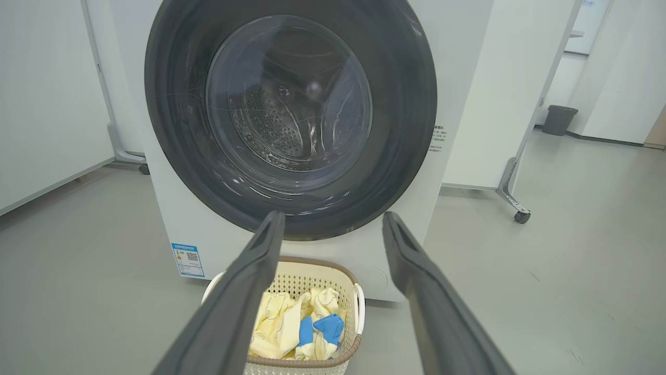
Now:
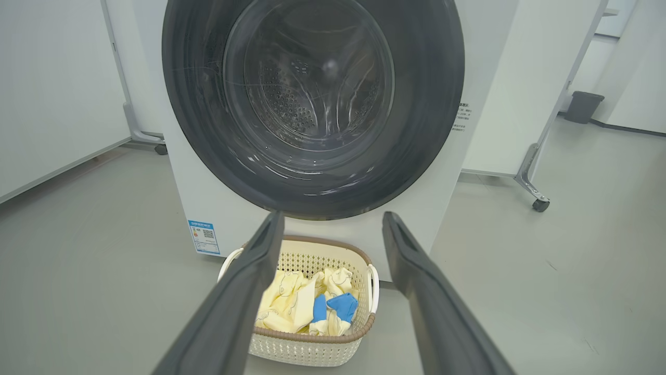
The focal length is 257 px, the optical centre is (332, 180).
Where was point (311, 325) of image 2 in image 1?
[297, 349]
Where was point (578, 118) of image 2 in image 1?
[554, 130]
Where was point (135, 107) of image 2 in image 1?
[119, 127]
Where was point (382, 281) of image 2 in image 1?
[368, 299]
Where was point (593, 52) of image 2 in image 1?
[565, 68]
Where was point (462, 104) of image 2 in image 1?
[437, 126]
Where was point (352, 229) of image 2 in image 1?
[337, 248]
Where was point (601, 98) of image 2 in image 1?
[575, 111]
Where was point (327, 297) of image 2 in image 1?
[313, 318]
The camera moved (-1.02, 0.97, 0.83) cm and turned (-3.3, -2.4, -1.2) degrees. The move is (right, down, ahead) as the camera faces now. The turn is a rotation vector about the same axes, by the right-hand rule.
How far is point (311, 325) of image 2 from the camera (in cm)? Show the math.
Same point in image 1: (297, 349)
Lens distortion: small
With the camera's turn undone = (297, 349) rotated by (3.3, 2.4, 1.2) degrees = (306, 327)
Shift in x = 306 − 311 = -5 px, too small to triangulate
Depth by eye ≈ 45.4 cm
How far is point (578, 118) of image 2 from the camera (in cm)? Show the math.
Same point in image 1: (554, 130)
Lens distortion: too large to triangulate
Depth by eye ≈ 280.9 cm
